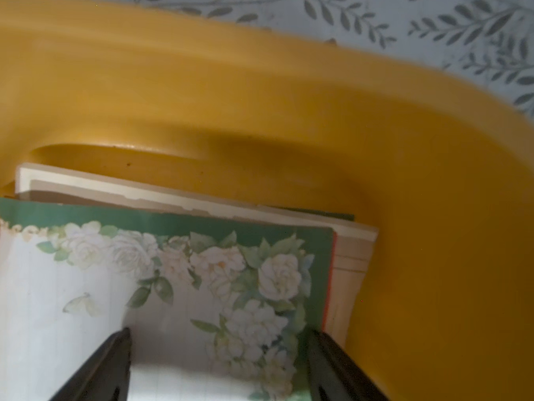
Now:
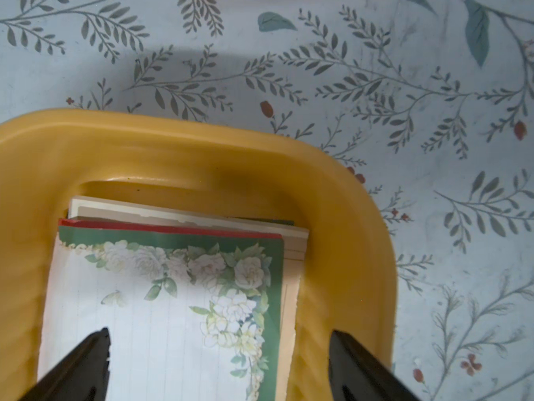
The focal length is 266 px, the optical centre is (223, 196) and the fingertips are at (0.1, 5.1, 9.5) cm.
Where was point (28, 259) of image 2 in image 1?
out of view
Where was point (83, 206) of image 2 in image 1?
[39, 180]
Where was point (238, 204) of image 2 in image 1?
[273, 189]
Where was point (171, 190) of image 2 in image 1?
[176, 165]
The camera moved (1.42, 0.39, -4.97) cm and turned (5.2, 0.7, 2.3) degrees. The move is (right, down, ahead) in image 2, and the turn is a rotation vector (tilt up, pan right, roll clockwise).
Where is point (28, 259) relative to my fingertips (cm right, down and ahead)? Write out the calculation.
Match in image 1: out of view, so can't triangulate
Depth by eye ≈ 12.9 cm
Right of the camera ≈ -9.4 cm
Down from the camera ≈ 2.8 cm
From the fingertips = (right, down, depth) - fingertips = (-9.4, 2.8, 12.9) - (0.1, 5.1, 9.5) = (-9.5, -2.3, 3.4) cm
Is that point where the fingertips would close? no
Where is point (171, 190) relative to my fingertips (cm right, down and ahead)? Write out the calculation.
Match in image 1: (176, 165)
Lens distortion: small
Corrected for the turn = (176, 165) rotated by (-5.2, -0.7, -2.3) degrees = (172, 191)
Shift in x = 172 - 171 = 1 px, too small to triangulate
Depth by eye ≈ 15.1 cm
Right of the camera = (x - centre x) * depth / focal length = (171 - 223) * 15.1 / 266 = -3.0 cm
Down from the camera = (y - centre y) * depth / focal length = (190 - 196) * 15.1 / 266 = -0.3 cm
From the fingertips = (right, down, depth) - fingertips = (-3.0, -0.3, 15.1) - (0.1, 5.1, 9.5) = (-3.1, -5.4, 5.6) cm
Is that point where the fingertips would close? no
